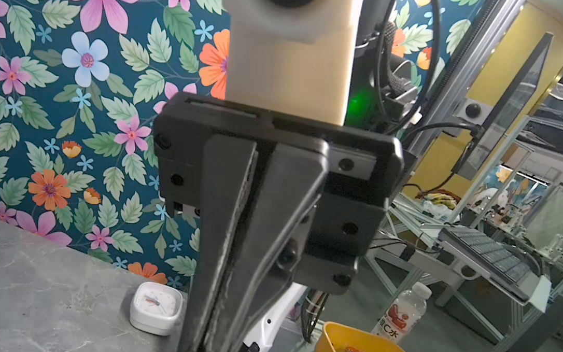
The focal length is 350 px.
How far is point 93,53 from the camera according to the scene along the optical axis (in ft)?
2.014

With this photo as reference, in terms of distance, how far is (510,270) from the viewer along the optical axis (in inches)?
26.69

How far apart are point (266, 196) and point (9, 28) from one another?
0.709 m

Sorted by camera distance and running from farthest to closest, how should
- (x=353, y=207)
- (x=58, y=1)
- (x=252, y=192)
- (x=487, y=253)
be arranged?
1. (x=487, y=253)
2. (x=58, y=1)
3. (x=353, y=207)
4. (x=252, y=192)

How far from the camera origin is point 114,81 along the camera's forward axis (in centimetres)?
63.6

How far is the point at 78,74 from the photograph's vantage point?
24.33 inches

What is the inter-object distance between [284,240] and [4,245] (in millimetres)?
677

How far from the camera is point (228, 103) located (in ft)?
0.533

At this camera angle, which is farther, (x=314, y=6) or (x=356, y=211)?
(x=356, y=211)

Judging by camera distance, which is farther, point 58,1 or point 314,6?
point 58,1

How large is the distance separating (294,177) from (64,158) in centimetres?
69.4

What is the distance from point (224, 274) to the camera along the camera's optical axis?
110mm

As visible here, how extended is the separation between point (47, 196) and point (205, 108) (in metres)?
0.699

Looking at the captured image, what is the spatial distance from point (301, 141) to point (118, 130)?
0.622 meters

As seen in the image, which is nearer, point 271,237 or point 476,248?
point 271,237

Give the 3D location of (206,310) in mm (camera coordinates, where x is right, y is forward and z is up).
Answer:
(-23, 101, -39)

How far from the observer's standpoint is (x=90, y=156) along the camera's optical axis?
667 mm

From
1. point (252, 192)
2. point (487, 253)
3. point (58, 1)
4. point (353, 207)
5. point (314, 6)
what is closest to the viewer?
point (314, 6)

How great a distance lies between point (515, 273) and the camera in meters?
0.681

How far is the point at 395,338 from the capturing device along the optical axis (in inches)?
35.63

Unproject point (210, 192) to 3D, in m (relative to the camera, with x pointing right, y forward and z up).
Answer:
(-0.027, 0.126, -0.006)

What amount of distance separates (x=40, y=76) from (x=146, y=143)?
0.228 metres

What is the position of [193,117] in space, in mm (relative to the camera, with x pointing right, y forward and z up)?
(-38, 145, 23)
